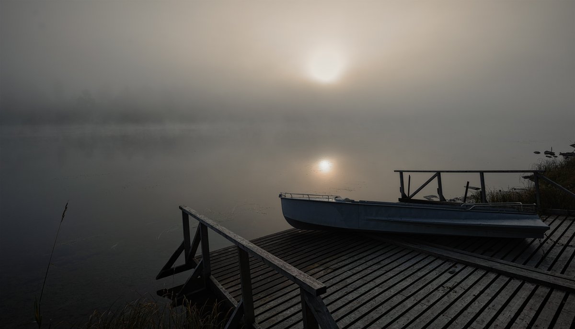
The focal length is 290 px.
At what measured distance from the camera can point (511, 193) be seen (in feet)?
31.9

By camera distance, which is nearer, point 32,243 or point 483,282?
point 483,282

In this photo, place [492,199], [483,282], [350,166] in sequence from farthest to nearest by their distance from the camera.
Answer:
[350,166] > [492,199] > [483,282]

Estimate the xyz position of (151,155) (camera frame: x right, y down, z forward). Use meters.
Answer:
(-20.68, -1.39, 43.47)

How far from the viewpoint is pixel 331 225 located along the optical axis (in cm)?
688

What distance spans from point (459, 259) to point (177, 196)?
52.0ft

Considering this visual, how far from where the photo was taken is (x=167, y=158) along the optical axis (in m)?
38.8

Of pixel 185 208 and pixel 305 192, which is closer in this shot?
pixel 185 208

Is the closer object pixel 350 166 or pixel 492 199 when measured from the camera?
pixel 492 199

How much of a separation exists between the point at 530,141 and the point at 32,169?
68.8 m

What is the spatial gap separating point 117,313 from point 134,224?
7.34 meters

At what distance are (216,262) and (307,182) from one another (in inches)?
589

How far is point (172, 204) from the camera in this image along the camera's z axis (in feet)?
51.0

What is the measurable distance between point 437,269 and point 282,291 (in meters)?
2.65

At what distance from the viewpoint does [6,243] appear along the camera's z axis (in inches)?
408

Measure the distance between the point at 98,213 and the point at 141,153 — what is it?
115ft

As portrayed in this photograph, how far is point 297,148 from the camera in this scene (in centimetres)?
4984

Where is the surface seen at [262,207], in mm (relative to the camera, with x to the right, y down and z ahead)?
(-1311, 2222, 14883)

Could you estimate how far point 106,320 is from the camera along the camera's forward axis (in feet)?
12.0

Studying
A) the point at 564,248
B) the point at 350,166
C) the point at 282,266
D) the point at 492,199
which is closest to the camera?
the point at 282,266

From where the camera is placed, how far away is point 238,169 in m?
28.4

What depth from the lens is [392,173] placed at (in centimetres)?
2334

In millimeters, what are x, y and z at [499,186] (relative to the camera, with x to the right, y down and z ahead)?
(13039, 1355, 17562)
